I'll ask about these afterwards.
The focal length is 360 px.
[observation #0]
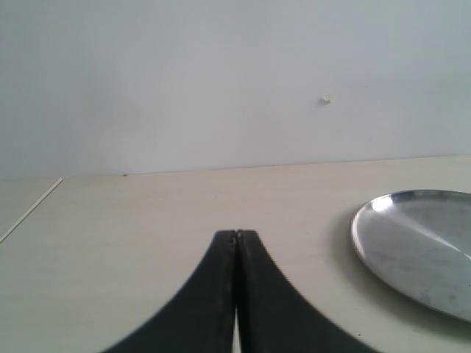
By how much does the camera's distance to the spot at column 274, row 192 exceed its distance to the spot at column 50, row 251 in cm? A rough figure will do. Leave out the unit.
11
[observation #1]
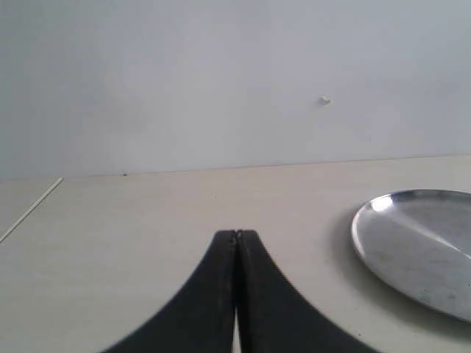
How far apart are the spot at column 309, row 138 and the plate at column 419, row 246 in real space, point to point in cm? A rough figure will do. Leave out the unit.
29
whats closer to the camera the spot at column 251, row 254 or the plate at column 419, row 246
spot at column 251, row 254
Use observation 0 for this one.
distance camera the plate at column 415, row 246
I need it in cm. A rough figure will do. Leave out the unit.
45
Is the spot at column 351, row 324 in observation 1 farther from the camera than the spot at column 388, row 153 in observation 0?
No
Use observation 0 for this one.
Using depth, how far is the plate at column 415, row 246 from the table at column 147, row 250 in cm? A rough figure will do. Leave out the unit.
34
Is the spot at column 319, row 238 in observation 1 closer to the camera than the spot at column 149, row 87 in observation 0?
Yes
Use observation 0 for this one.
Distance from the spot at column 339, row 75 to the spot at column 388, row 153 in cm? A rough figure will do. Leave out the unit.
19
